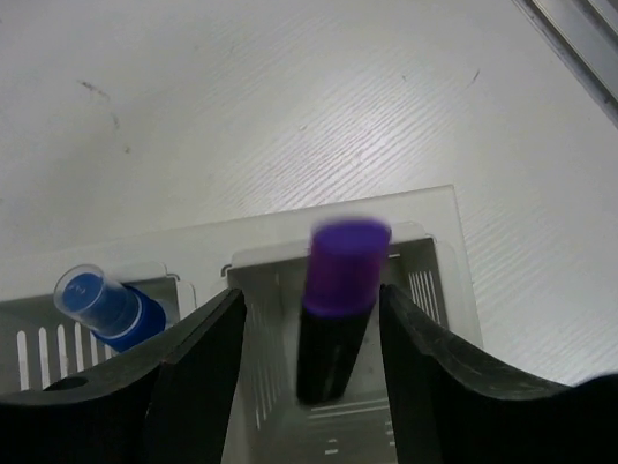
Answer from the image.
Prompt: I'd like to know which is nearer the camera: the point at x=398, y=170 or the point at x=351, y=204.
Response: The point at x=351, y=204

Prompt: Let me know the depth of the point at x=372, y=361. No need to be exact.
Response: Around 27 cm

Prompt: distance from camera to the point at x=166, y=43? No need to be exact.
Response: Around 31 cm

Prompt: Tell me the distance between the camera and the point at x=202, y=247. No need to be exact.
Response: Around 16 cm

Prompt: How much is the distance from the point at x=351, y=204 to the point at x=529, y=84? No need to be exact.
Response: Around 20 cm

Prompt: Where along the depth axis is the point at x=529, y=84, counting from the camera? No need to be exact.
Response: Around 29 cm

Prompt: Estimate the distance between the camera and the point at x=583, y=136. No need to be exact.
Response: Around 28 cm

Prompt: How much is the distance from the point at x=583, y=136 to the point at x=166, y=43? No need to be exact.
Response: Around 28 cm

